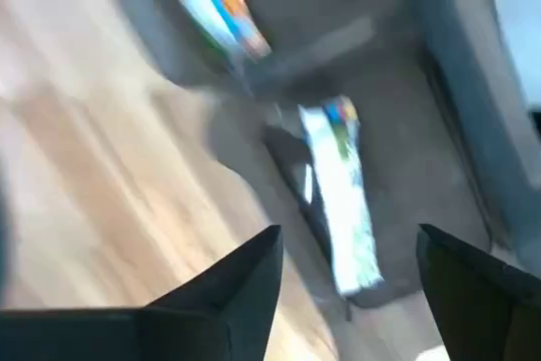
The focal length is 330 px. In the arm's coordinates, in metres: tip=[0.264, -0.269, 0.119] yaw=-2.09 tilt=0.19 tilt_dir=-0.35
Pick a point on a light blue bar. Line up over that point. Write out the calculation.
Light blue bar: pixel (338, 201)
Going straight down, the gripper lands at: (339, 183)
Offset right in the image ≈ 0.000 m
Offset up in the image ≈ -0.012 m
Image right, in the arm's axes = (cos(yaw), sin(yaw)) = (cos(-2.09), sin(-2.09)) = (-0.496, -0.868)
Image up, in the arm's axes = (-sin(yaw), cos(yaw)) = (0.868, -0.496)
Move = offset right × image right + offset up × image up = 0.000 × (-0.496, -0.868) + (-0.012) × (0.868, -0.496) = (-0.010, 0.006) m
Target = tip + move = (0.264, -0.269) + (-0.010, 0.006) = (0.254, -0.263) m
Length of the move = √((-0.010)² + 0.006²) = 0.012 m
Lined up before moving (within 0.02 m)? 0.012 < 0.02, so yes
